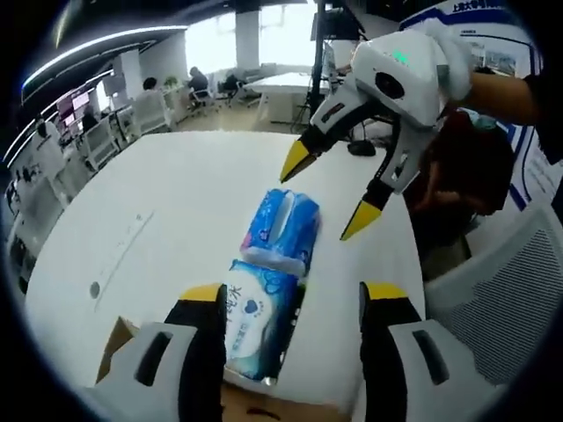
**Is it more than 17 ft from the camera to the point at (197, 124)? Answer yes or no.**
no

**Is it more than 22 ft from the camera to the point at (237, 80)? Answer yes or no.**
no

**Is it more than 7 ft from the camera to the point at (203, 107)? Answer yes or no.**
yes

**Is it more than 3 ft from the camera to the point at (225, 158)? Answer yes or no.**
no

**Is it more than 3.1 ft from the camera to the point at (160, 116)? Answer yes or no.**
yes

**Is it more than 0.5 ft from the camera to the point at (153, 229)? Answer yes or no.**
yes

